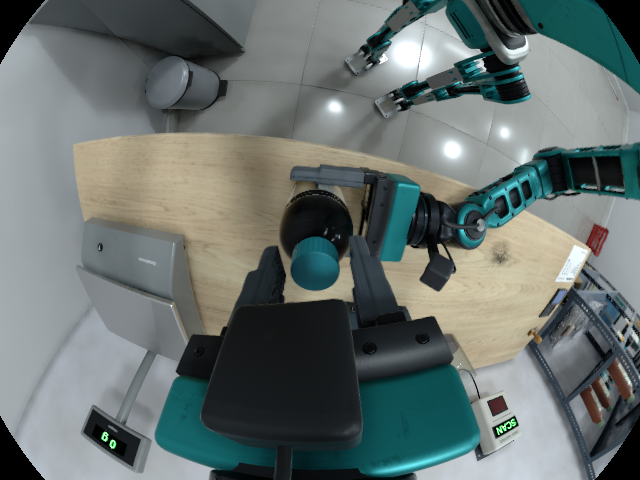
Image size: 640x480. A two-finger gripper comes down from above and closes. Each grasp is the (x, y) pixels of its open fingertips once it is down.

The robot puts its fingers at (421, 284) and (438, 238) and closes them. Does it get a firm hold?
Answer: Yes

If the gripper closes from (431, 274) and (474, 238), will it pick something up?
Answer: No

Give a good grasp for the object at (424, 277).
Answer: [[407, 279], [453, 244]]

